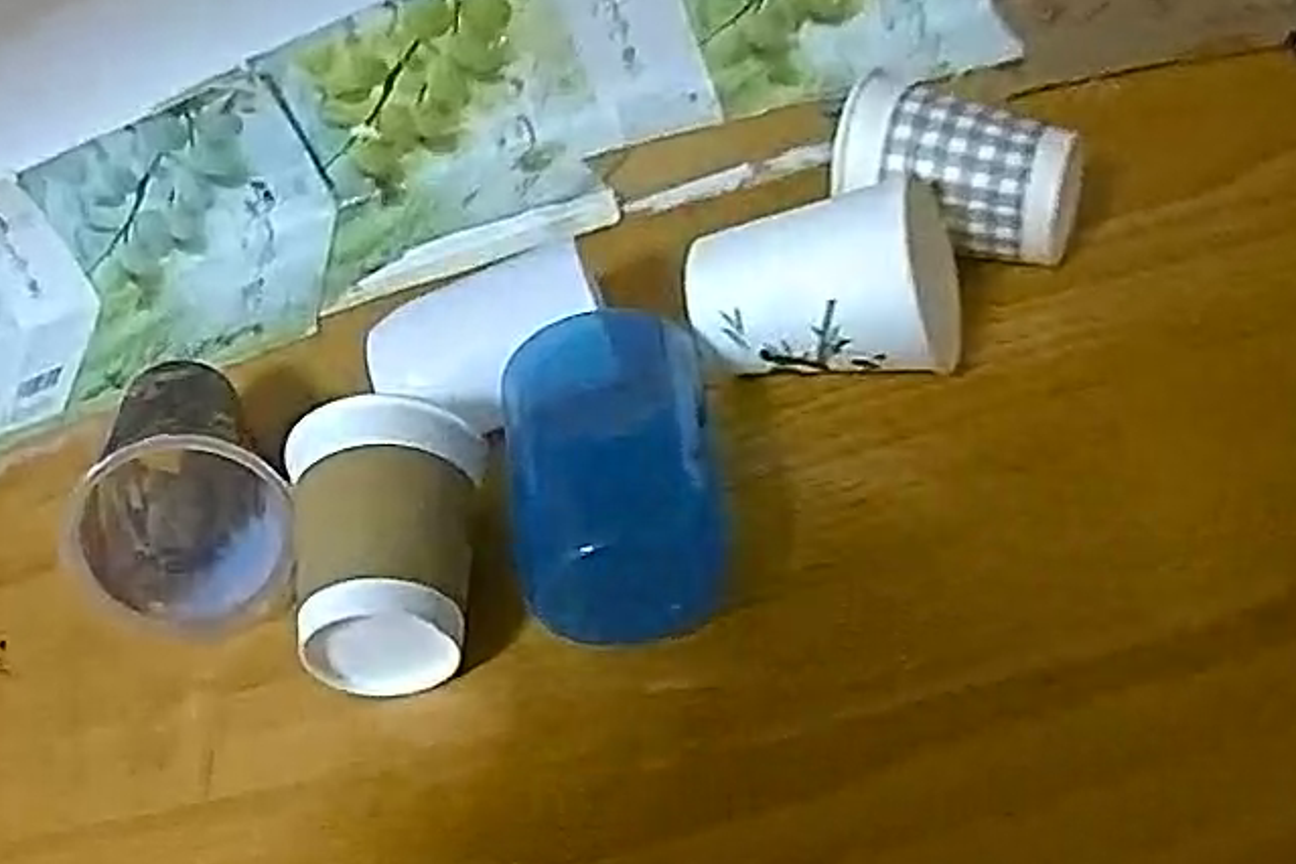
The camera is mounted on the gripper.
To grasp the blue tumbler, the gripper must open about 2.5 in.
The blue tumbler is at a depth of 14.4 in.
